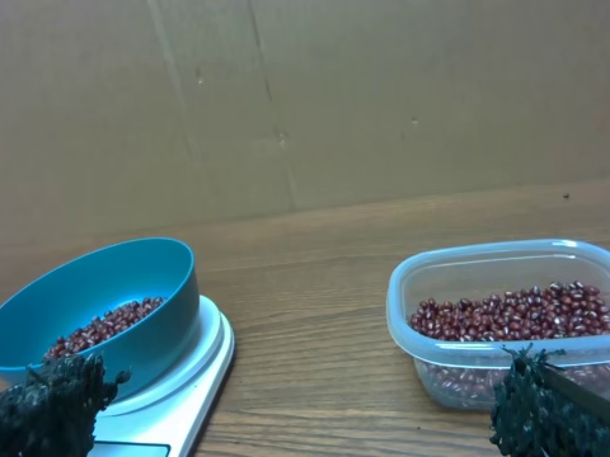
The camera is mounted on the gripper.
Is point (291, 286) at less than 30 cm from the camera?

no

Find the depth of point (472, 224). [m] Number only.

0.513

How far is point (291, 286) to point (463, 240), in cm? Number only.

20.8

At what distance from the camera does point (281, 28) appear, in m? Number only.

0.543

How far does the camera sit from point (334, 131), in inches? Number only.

23.3

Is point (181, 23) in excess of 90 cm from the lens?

no

